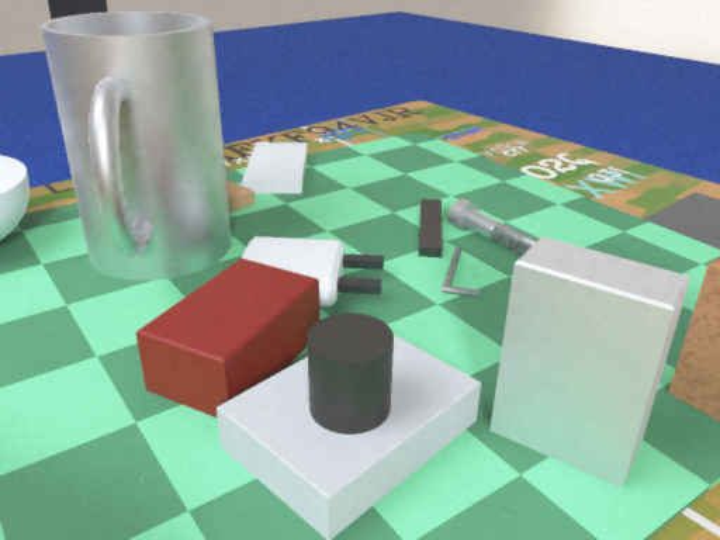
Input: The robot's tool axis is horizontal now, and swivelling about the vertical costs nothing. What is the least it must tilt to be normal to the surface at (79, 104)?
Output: About 0 deg
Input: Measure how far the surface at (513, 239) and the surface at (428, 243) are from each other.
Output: About 1.6 inches
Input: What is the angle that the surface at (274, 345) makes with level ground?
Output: About 90 deg
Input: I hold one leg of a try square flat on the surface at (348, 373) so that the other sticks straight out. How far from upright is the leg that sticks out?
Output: About 90 deg
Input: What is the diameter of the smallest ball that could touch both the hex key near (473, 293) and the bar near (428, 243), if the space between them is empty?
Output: About 0.2 inches
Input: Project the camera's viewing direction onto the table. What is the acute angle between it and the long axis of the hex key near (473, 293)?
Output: About 15 deg
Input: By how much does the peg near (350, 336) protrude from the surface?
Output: About 1.0 inches
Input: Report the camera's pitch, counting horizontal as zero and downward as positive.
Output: About 29 deg
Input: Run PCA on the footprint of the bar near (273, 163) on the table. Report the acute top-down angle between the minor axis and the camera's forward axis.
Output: About 89 deg
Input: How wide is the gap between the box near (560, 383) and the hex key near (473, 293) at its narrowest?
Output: About 2.6 inches
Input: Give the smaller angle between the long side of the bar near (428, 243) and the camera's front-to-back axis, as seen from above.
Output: About 5 deg
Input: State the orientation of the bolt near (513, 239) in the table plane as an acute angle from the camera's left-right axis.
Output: About 54 deg
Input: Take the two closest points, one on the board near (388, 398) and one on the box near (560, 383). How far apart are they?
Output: About 0.2 inches
